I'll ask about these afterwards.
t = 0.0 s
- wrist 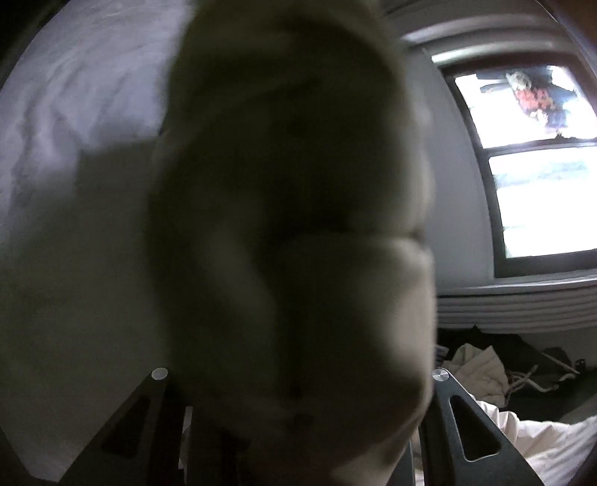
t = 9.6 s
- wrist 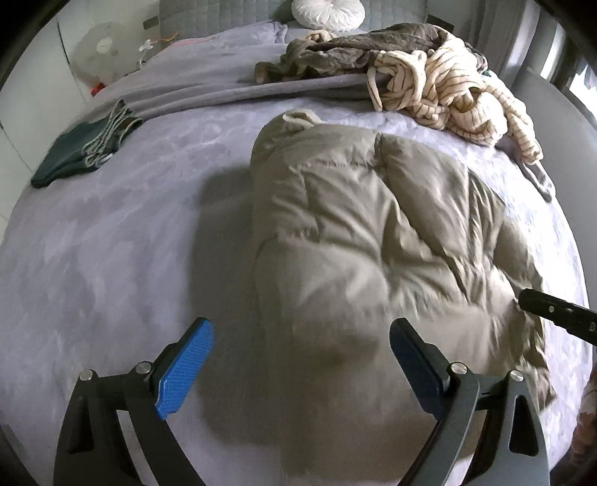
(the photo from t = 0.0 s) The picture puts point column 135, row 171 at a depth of 19.8cm.
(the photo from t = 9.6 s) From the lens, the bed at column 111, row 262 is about 23.5cm away.
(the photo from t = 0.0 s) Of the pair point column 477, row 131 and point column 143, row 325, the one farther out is point column 477, row 131.
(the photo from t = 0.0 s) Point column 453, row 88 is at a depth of 83.3cm.
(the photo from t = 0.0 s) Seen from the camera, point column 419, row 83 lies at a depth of 96.3cm.
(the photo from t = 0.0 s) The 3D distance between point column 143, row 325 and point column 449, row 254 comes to 124.4cm.
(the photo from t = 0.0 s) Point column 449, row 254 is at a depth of 101.0cm.
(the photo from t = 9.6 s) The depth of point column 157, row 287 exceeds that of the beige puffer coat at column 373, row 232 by 8.2cm.
